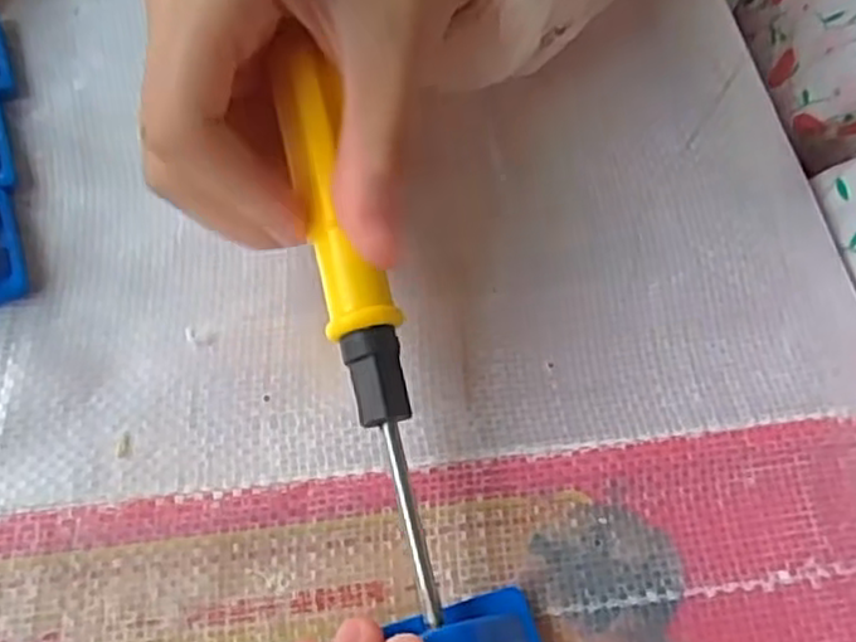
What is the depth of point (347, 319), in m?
0.192
